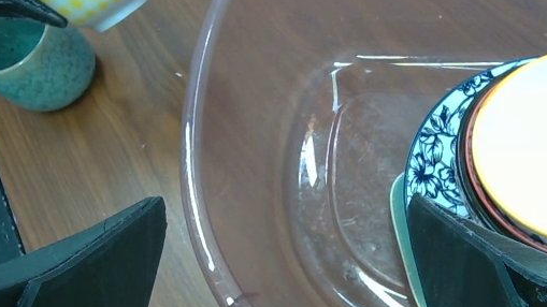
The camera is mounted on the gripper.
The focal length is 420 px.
Input: Can you tell how far the blue-patterned plate at 429,170 is from the camera in mm? Answer in a sentence.
Output: The camera's distance to the blue-patterned plate at 429,170 comes out to 299 mm.
Input: Checking alignment with the blue-patterned plate at 429,170: does the arm go left or right? Answer in a sentence.
Output: To grasp the blue-patterned plate at 429,170, the jaws have to slide right.
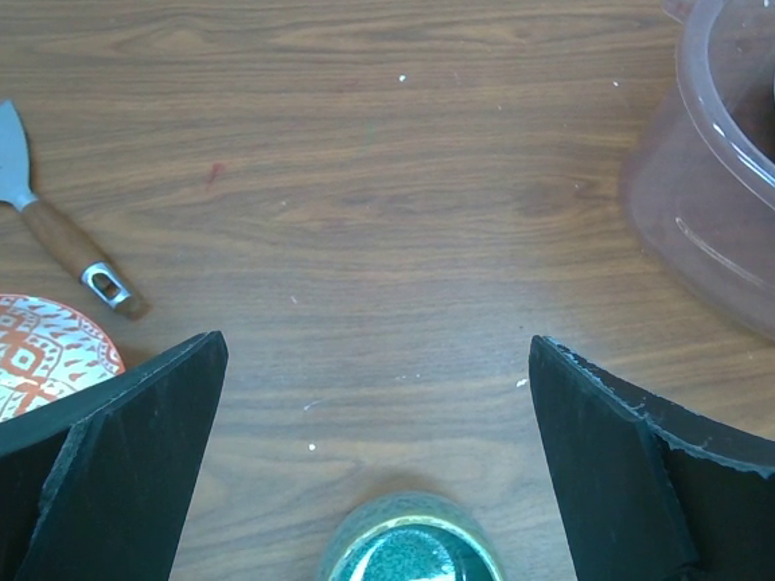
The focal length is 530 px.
Input: Can you tell how far the red patterned bowl at 35,351 is from the camera in mm? Answer in a sentence.
Output: The camera's distance to the red patterned bowl at 35,351 comes out to 308 mm.
Input: Checking alignment with the red patterned bowl at 35,351: does the arm go left or right? Answer in a sentence.
Output: To grasp the red patterned bowl at 35,351, the jaws have to slide left.
